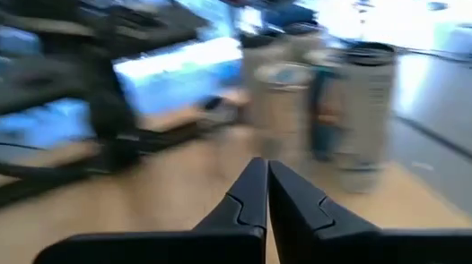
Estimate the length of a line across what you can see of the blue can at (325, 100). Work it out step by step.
Actual span ≈ 13.4 cm
Edge pixels: (324, 48), (327, 160)
Apparent span = √((327 − 324)² + (160 − 48)²) = 112 px
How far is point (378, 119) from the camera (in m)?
0.26
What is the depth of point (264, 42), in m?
0.31
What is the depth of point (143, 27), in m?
1.00
